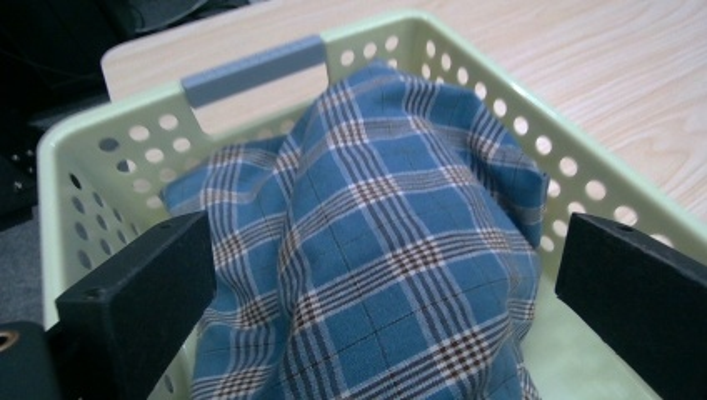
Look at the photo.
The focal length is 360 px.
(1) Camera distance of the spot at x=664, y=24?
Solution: Approximately 34.2 cm.
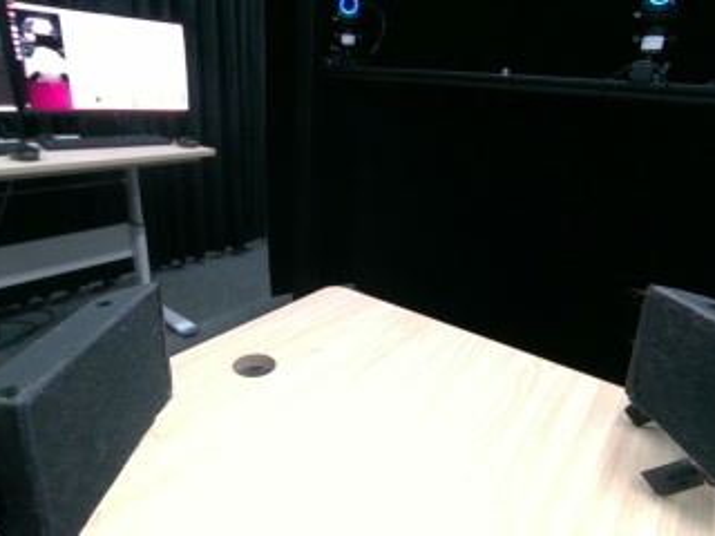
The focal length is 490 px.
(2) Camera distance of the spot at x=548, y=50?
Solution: Approximately 122.6 cm.
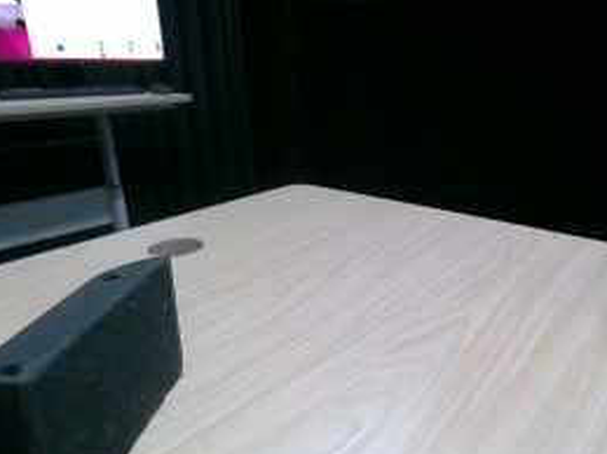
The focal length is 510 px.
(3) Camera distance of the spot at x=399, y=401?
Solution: Approximately 25.8 cm.
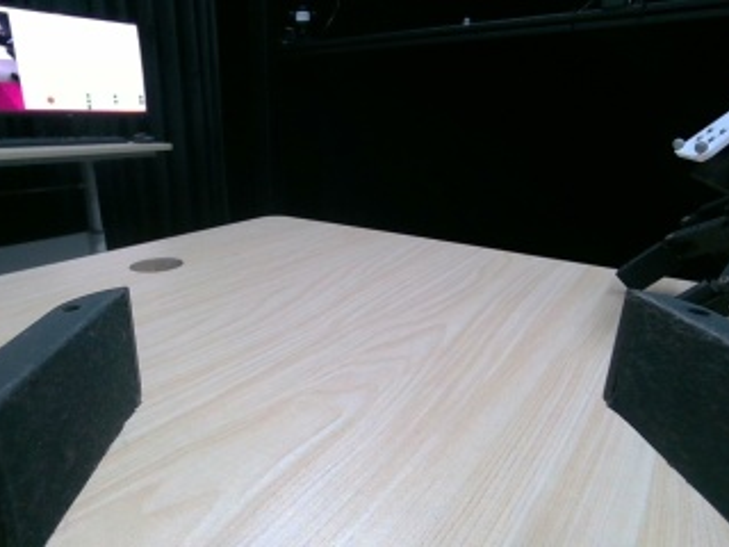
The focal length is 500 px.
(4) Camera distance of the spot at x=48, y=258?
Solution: Approximately 184.9 cm.
